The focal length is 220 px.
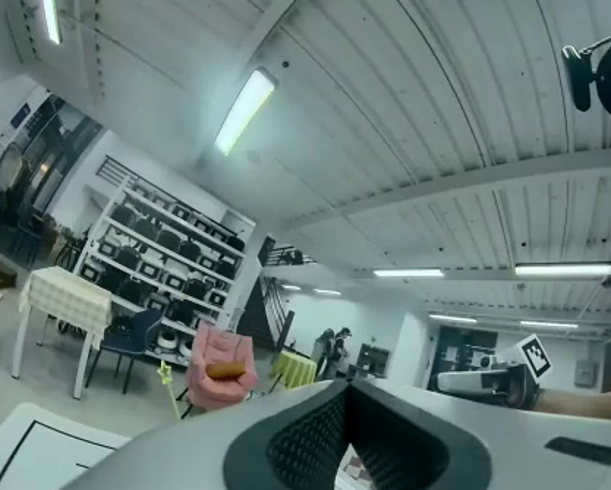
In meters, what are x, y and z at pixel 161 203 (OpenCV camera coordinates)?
(-1.981, -0.607, 2.897)

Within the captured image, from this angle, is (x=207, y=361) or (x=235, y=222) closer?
(x=207, y=361)

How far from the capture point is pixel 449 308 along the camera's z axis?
4532 mm

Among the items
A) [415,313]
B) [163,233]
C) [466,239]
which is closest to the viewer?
[466,239]

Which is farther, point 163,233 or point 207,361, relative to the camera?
point 163,233

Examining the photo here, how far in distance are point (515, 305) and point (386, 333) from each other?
10.097 feet

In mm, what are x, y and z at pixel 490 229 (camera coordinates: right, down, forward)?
(2240, -259, 2176)

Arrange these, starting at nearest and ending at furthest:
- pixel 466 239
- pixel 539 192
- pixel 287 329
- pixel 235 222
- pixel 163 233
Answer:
1. pixel 539 192
2. pixel 466 239
3. pixel 163 233
4. pixel 287 329
5. pixel 235 222

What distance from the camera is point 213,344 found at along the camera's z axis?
2158 mm

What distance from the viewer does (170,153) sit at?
3.37m

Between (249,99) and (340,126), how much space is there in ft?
2.81

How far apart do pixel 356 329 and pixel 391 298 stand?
46.24 inches

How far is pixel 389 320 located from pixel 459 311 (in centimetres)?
177.5

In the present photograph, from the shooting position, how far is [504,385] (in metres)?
0.18

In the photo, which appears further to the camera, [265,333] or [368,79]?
[265,333]

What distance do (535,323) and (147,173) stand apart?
11.68 m

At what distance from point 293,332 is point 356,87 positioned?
20.158 ft

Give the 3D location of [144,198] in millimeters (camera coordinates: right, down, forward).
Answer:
(-2104, -640, 2670)

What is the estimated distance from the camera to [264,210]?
4200 mm

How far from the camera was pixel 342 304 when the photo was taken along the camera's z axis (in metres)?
5.58

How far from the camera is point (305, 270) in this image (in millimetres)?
5989

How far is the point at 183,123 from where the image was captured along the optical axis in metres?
2.63

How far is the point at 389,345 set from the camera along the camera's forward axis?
444.8cm
